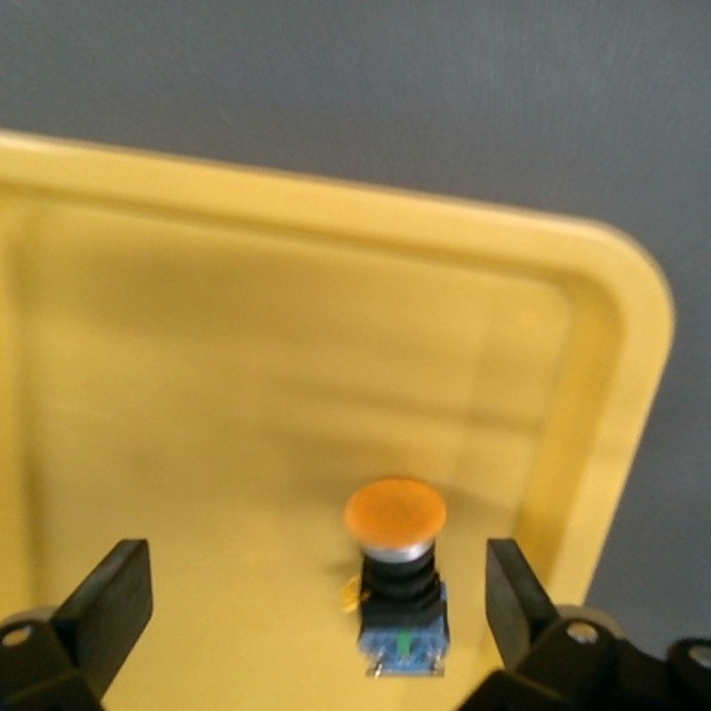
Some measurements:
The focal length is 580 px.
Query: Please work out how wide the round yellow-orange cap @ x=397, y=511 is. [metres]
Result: approx. 0.04 m
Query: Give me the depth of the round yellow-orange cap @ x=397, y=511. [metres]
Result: approx. 0.22 m
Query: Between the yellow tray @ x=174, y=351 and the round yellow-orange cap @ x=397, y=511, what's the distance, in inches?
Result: approx. 4 in
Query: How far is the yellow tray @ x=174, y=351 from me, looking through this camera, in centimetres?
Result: approx. 23 cm
